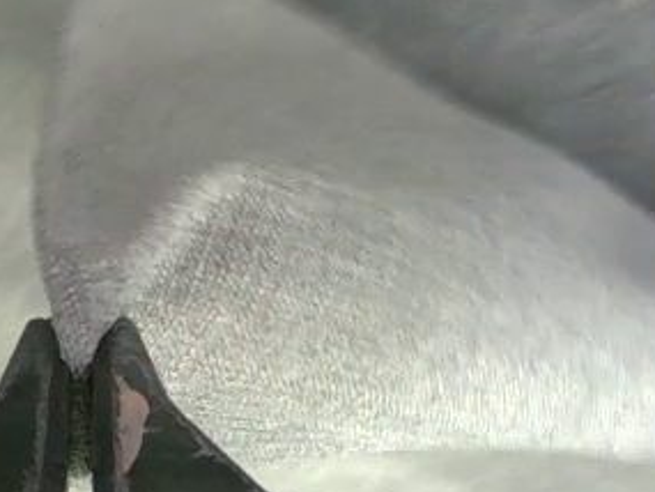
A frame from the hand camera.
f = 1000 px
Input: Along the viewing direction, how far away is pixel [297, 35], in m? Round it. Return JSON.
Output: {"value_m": 0.25}
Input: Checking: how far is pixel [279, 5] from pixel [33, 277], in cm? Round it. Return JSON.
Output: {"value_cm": 9}
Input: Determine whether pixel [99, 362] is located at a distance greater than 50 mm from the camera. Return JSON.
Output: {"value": true}
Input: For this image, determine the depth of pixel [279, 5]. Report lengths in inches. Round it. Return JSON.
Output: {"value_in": 10}
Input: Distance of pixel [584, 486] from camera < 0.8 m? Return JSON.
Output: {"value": true}
